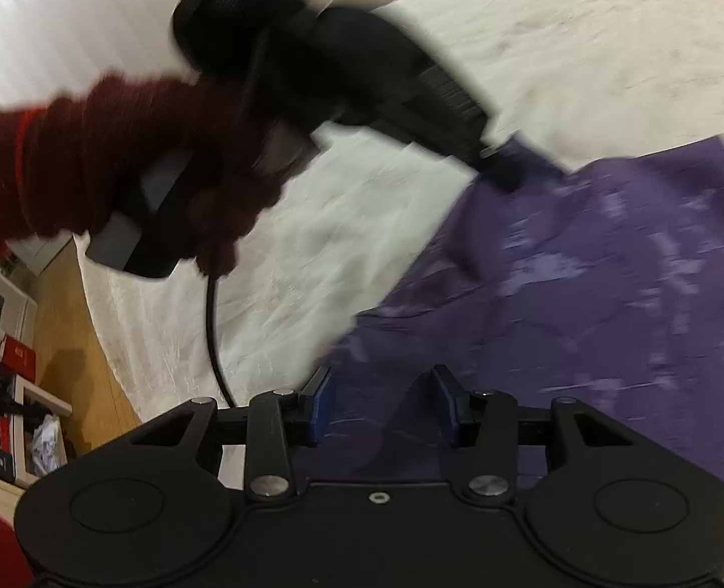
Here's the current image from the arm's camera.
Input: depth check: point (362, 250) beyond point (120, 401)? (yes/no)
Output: No.
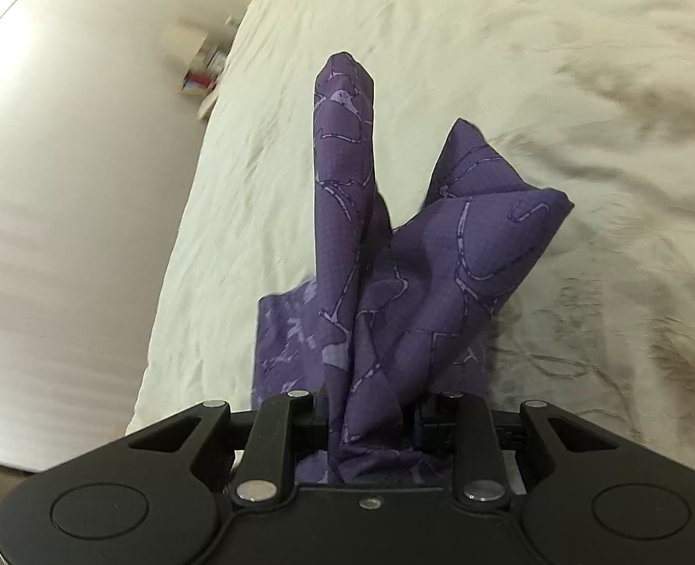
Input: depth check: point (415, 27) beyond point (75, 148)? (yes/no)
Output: No.
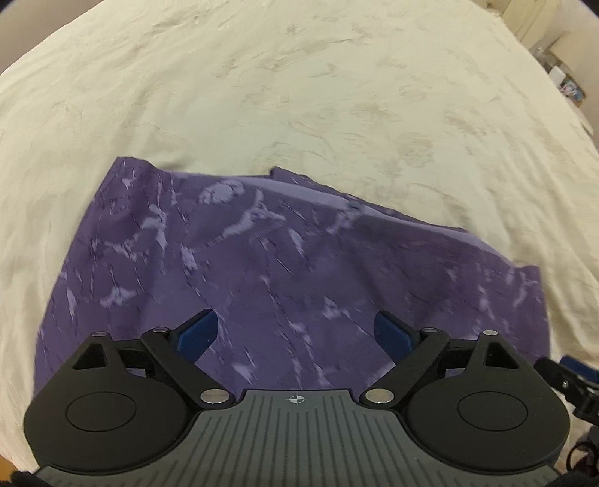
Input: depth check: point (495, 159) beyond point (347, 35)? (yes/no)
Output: No.
